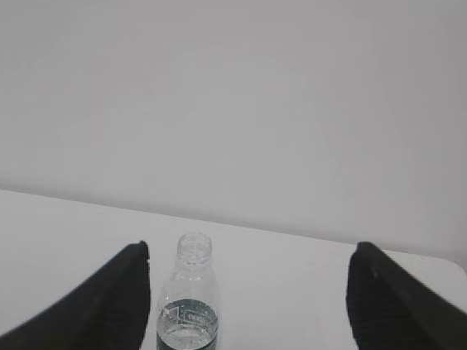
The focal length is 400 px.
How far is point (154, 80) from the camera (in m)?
0.577
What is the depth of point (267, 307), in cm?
51.8
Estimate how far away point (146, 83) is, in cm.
58.1
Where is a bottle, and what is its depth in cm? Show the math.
Pixel: (187, 304)
Endpoints: (157, 309), (217, 311)
Apparent size = √((217 - 157)² + (311 - 309)²) = 60 px
Physical size ≈ 5.4 cm
Distance from the camera = focal length × physical size / apparent size = 400 × 5.4 / 60 = 36.0 cm
